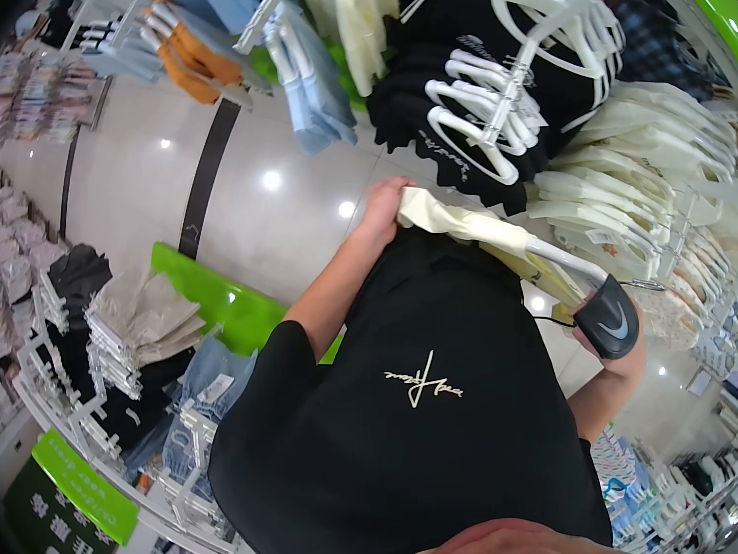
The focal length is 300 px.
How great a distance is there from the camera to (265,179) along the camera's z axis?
1.506 m

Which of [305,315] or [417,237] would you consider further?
[417,237]

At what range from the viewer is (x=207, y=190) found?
1.483 meters

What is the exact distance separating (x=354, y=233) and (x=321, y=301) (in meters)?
0.123

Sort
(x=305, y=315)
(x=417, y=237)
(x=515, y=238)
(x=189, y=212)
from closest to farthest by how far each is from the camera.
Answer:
(x=515, y=238), (x=305, y=315), (x=417, y=237), (x=189, y=212)

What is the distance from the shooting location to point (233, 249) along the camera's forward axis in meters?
1.595

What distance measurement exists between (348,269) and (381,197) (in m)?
0.136

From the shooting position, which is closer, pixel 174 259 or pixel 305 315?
pixel 305 315

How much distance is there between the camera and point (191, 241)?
156.5cm

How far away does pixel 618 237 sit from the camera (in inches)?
20.05

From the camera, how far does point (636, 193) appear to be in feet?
1.427

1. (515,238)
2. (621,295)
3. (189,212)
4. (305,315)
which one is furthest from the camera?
(189,212)

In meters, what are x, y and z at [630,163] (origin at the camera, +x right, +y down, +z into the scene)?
(0.566, -0.256, 0.432)

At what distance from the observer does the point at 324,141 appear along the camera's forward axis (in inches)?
26.18

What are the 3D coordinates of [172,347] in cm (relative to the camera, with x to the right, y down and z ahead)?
(-65.6, 22.6, 81.7)

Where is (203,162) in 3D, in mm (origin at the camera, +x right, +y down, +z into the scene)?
(-969, -656, 1451)

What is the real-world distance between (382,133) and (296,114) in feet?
0.826

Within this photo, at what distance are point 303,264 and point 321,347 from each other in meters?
1.240

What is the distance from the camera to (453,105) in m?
0.486

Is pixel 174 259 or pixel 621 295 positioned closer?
pixel 621 295

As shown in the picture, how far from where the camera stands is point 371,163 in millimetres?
1399

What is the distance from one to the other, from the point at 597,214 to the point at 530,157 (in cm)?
19.5

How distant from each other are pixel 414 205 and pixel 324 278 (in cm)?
19.2
